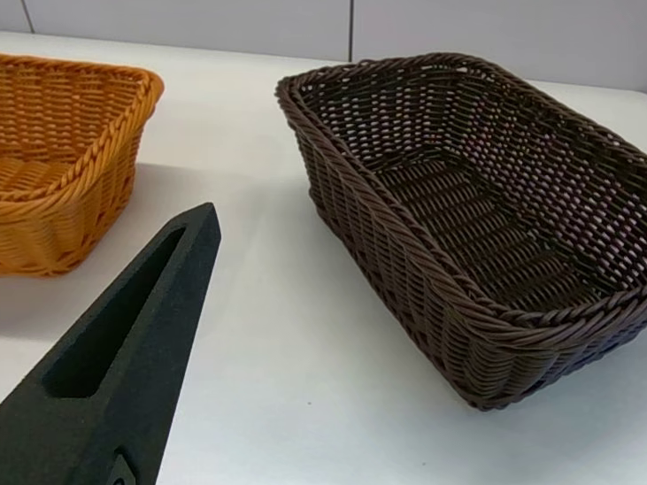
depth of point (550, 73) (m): 0.643
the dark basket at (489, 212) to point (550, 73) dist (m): 0.299
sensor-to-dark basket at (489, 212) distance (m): 0.440
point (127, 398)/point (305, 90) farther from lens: point (305, 90)
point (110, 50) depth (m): 0.698
